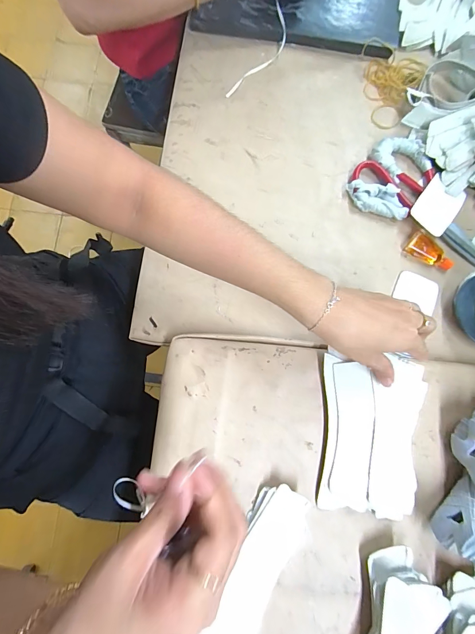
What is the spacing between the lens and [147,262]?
0.424m

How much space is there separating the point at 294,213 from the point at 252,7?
1.079 ft

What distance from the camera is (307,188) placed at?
17.64 inches

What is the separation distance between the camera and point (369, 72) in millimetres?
484

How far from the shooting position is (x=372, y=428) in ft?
1.149

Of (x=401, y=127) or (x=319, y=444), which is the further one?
(x=401, y=127)

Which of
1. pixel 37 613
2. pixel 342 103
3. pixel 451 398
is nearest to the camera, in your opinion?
pixel 37 613

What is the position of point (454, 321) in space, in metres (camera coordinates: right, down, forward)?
(0.279, 0.006, 0.416)

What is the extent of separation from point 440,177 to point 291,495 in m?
0.450

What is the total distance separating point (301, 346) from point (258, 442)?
0.395 feet

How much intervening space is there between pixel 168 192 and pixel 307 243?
21.5 cm

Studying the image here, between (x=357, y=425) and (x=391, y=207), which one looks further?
(x=391, y=207)

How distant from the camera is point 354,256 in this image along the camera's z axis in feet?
1.423

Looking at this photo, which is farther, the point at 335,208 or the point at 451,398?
the point at 335,208

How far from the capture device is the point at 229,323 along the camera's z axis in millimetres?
416

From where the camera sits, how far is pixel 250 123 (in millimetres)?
465

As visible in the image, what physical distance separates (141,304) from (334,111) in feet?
1.280

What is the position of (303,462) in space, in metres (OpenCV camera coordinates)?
(0.072, 0.158, 0.352)

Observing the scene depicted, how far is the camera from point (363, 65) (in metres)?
0.487

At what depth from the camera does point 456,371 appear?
37.5 cm

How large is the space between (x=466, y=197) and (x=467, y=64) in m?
0.185

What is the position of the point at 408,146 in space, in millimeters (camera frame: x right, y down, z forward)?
(238, -237, 451)

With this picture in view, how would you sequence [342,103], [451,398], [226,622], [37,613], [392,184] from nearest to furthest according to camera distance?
1. [37,613]
2. [226,622]
3. [451,398]
4. [392,184]
5. [342,103]
